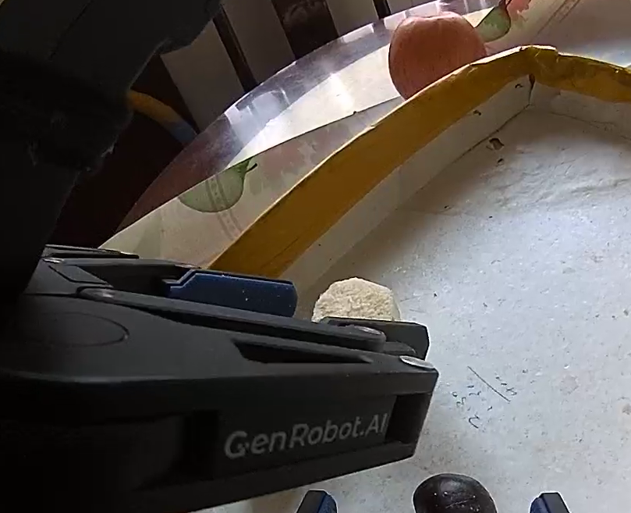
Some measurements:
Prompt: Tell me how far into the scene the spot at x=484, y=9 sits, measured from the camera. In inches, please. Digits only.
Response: 21.6

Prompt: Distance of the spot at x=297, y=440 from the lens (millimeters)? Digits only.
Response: 64

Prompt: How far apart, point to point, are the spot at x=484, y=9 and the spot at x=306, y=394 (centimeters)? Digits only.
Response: 63.2

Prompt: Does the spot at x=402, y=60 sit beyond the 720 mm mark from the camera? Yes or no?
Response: No

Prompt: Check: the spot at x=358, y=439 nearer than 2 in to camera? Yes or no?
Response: No

